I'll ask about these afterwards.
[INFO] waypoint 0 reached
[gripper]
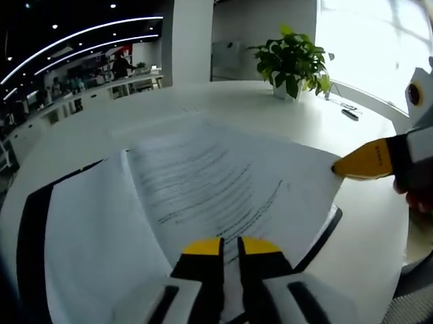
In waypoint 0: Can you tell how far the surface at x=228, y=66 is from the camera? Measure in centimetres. 293.7 cm
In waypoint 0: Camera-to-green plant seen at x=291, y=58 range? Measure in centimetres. 52.0 cm
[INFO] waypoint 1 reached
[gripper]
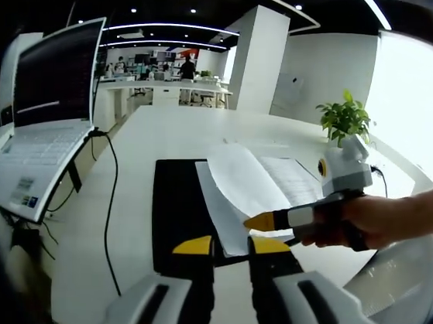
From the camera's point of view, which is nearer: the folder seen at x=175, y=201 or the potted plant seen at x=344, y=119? The folder
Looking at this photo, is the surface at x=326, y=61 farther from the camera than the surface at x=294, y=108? No
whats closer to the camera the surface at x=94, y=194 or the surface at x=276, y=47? The surface at x=94, y=194
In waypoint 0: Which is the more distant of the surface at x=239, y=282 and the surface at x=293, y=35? The surface at x=293, y=35
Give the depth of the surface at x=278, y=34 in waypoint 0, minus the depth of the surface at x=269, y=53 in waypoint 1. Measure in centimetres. -53.5 cm
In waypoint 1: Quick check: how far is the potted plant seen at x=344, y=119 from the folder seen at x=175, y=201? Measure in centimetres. 94.7 cm
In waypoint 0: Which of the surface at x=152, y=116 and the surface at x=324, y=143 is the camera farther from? The surface at x=152, y=116
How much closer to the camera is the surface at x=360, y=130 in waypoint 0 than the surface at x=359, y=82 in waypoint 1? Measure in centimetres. 118.4 cm
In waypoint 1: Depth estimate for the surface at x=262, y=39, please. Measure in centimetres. 225.9 cm
